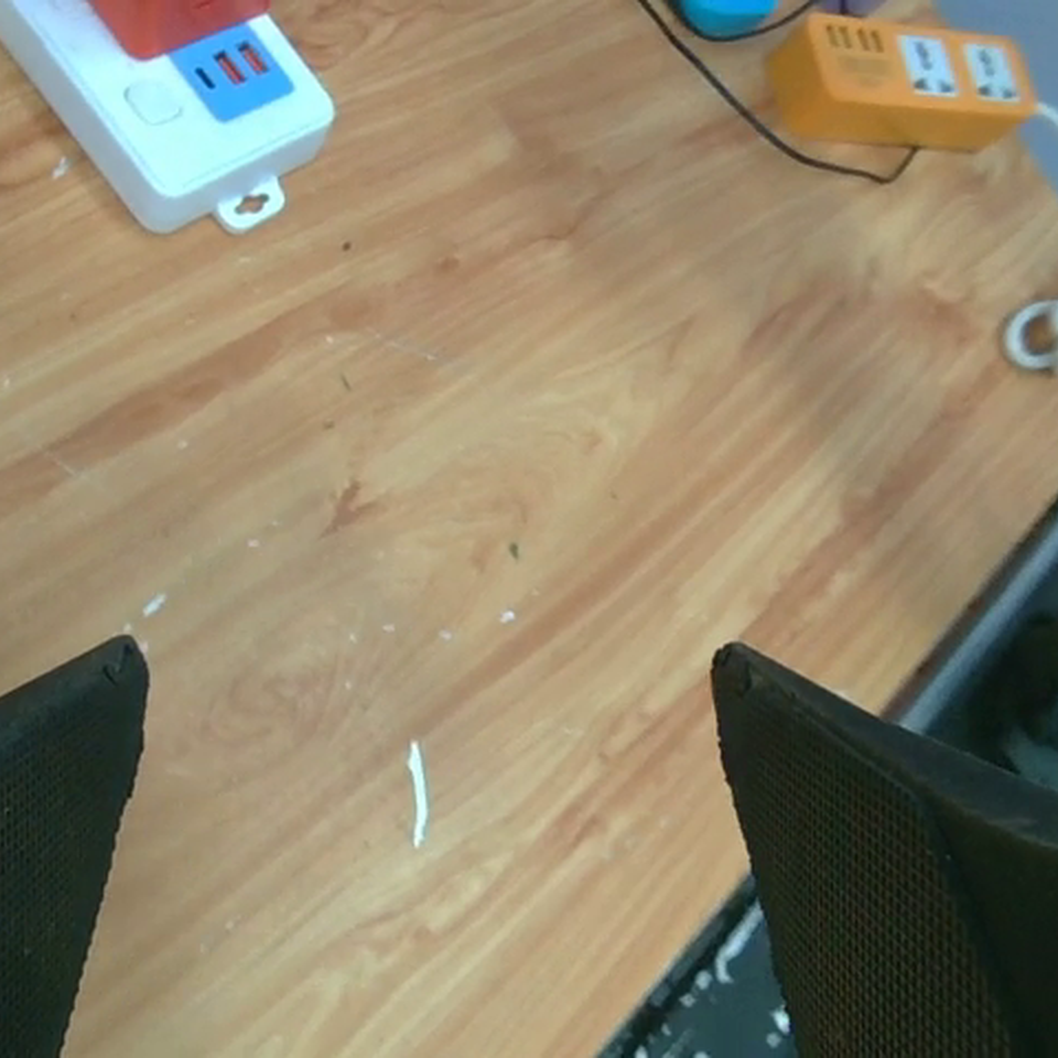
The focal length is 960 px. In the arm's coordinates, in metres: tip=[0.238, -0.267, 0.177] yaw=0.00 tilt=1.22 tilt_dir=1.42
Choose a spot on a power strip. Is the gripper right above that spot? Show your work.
Power strip: pixel (195, 122)
Where the gripper would land: (225, 747)
Gap right in the image: about -0.034 m
Gap up in the image: about 0.195 m
Image right, in the arm's axes = (cos(yaw), sin(yaw)) = (cos(0.00), sin(0.00)) = (1.000, 0.000)
Image up, in the arm's axes = (-sin(yaw), cos(yaw)) = (0.000, 1.000)
Move = gap right * image right + gap up * image up = -0.034 * (1.000, 0.000) + 0.195 * (0.000, 1.000) = (-0.034, 0.195) m
New position = tip + move = (0.238, -0.267) + (-0.034, 0.195) = (0.204, -0.072) m
Length of the move = sqrt((-0.034)^2 + 0.195^2) = 0.198 m
Lined up (within 0.02 m)? 0.198 >= 0.02, so no
